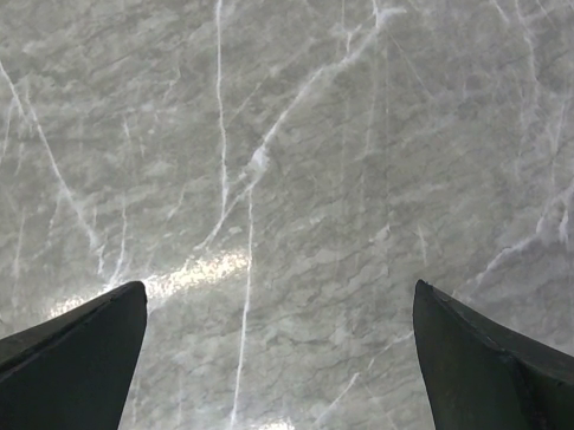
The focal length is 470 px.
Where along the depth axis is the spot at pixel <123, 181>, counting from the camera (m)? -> 0.355
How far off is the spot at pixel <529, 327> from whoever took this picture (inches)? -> 12.1
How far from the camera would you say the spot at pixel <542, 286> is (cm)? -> 30.9
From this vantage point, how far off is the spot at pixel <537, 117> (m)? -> 0.321
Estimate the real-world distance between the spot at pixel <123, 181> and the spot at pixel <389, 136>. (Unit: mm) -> 200
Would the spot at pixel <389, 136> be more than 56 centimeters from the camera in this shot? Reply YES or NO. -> NO.
